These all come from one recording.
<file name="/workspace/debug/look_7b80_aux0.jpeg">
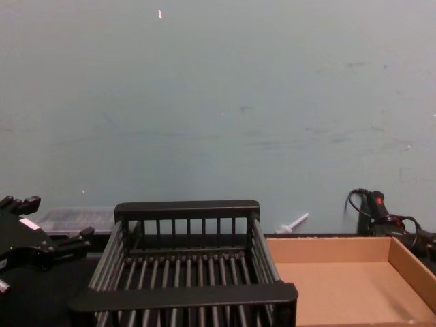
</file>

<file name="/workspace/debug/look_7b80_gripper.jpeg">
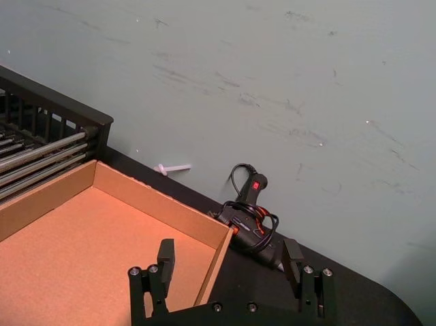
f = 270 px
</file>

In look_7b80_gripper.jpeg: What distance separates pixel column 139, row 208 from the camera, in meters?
0.354

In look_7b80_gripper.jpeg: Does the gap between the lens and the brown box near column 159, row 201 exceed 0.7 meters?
no

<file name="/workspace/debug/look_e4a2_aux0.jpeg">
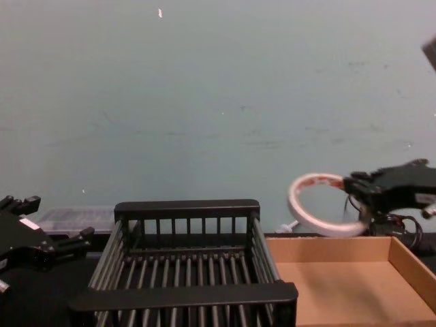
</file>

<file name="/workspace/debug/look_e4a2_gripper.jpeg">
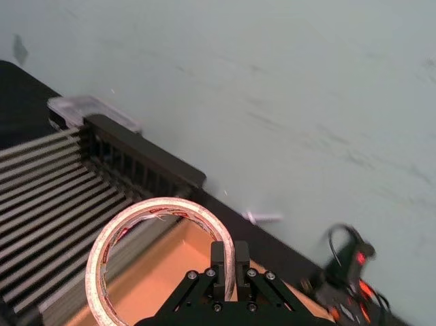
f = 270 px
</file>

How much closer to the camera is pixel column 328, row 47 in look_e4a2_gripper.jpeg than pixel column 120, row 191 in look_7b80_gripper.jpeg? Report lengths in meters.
0.057

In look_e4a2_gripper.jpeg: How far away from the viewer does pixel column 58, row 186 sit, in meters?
0.384

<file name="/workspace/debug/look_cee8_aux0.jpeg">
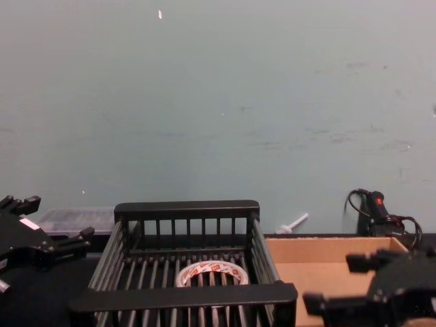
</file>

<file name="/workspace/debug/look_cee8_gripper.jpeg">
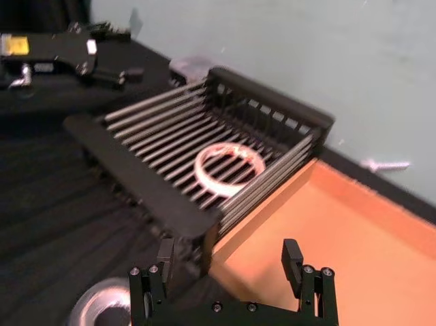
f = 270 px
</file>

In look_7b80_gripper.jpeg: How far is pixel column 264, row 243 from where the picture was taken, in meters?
0.335

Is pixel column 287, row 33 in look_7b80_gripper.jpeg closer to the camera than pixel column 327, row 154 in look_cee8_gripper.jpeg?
yes

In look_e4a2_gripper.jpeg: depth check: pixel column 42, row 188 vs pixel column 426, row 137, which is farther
pixel column 42, row 188

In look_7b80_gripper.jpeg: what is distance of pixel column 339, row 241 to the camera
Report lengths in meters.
0.412

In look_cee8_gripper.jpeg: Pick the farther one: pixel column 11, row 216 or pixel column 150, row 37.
pixel column 150, row 37

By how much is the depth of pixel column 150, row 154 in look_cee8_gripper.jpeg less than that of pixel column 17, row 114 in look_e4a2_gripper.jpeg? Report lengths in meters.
0.148

